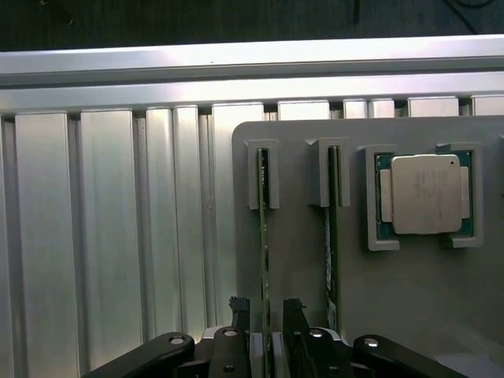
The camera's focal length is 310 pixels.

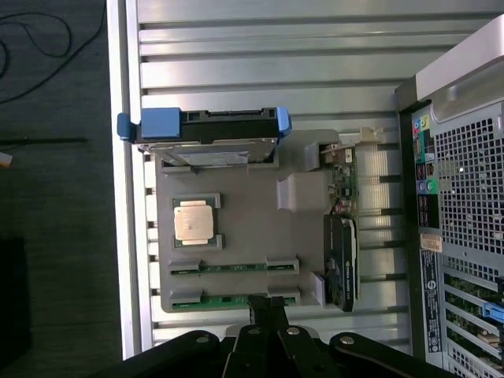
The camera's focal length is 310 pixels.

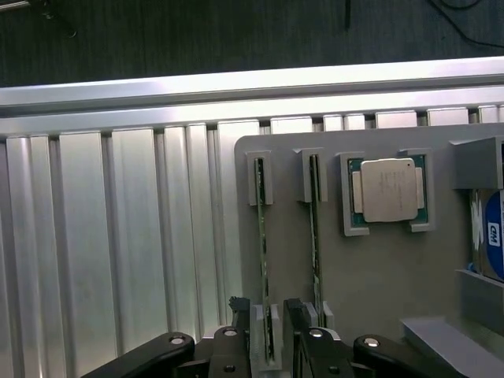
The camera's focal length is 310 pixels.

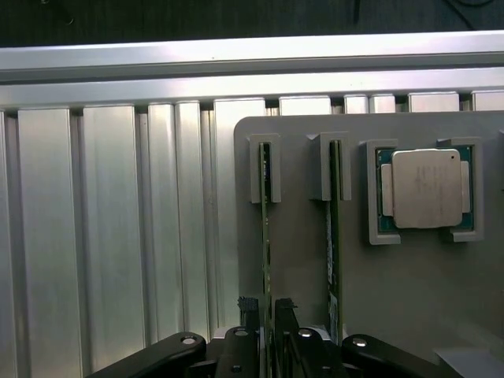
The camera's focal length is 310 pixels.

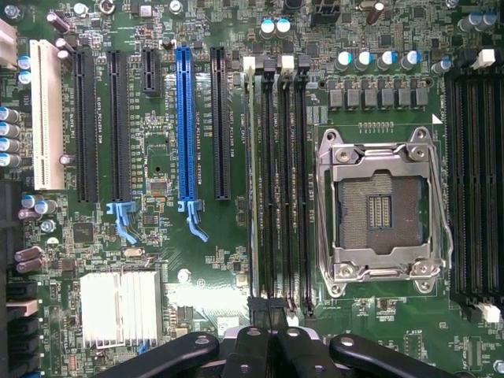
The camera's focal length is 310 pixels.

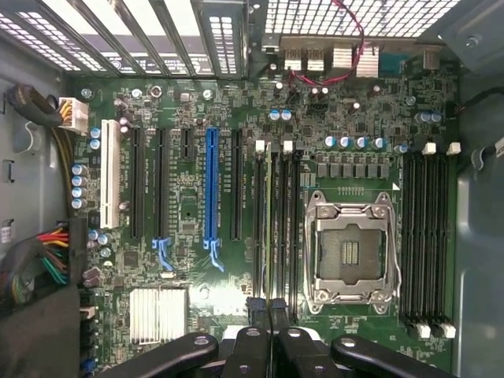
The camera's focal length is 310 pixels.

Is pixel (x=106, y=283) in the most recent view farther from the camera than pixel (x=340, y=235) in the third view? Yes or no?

yes

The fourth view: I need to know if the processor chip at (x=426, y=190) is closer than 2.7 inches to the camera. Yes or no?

no

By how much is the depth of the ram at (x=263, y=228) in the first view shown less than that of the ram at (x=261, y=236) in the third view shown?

1.8 inches

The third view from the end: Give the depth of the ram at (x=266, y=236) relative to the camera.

approximately 6.5 inches

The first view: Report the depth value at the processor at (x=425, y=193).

approximately 6.6 inches

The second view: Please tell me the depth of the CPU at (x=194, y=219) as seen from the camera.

approximately 13.7 inches

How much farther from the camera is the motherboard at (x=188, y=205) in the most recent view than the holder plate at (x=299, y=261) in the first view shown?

3.1 inches

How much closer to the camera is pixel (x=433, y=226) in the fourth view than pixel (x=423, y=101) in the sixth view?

3.7 inches

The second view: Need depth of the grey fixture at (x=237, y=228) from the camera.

approximately 14.2 inches

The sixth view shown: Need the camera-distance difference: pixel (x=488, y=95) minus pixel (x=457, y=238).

approximately -1.4 inches

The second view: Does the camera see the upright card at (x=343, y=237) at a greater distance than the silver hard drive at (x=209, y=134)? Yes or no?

yes

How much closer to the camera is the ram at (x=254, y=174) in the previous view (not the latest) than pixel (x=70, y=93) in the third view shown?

1.7 inches

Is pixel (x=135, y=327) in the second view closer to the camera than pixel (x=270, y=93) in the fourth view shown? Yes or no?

no

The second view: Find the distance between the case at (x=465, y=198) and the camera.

approximately 11.1 inches

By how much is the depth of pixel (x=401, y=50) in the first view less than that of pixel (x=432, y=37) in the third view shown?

35.8 inches

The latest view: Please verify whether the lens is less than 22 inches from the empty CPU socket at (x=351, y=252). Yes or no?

yes

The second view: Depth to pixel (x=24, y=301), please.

approximately 46.9 inches

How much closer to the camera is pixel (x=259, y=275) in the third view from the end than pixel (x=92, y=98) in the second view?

41.0 inches

